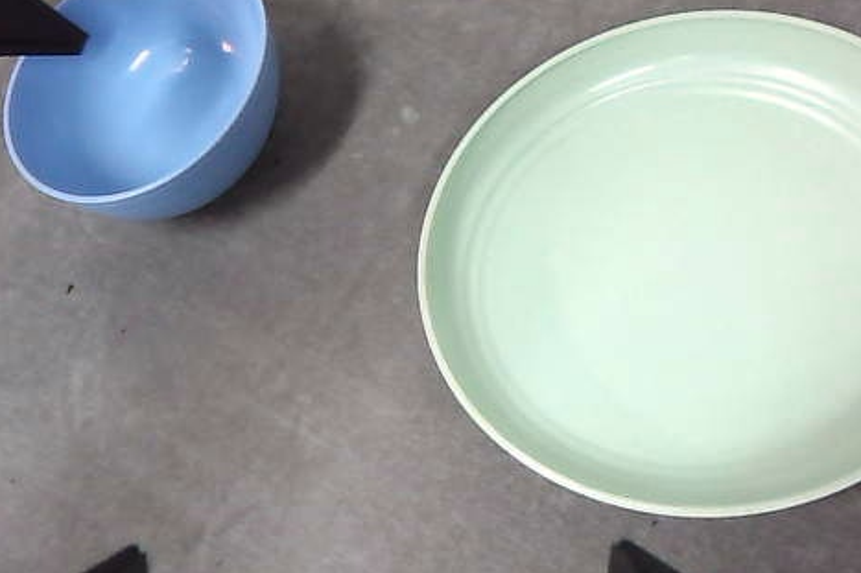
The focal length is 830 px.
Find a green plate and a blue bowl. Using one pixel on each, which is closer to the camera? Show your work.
Green plate: pixel (684, 273), depth ≈ 32.1 cm
Blue bowl: pixel (139, 126), depth ≈ 43.1 cm
Compare the depths: 32.1 < 43.1
Answer: green plate
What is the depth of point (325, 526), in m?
0.34
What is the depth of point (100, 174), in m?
0.41
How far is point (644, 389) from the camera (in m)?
0.31
